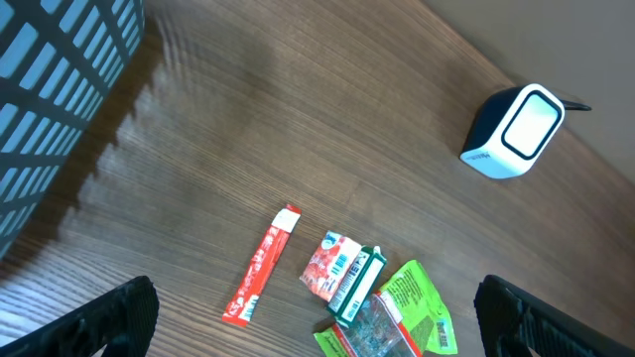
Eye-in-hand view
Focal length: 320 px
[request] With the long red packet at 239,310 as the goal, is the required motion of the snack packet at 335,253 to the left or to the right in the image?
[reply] left
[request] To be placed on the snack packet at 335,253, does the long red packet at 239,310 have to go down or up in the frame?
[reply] up
